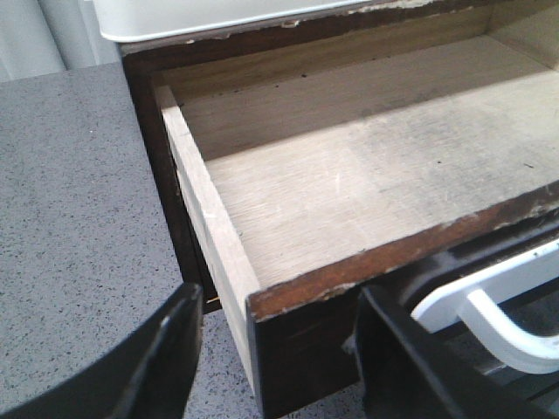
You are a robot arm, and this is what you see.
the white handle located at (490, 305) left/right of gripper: right
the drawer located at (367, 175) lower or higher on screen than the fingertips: higher
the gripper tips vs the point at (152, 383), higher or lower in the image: higher
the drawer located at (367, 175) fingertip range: 159 mm
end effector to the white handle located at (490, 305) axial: 26 mm
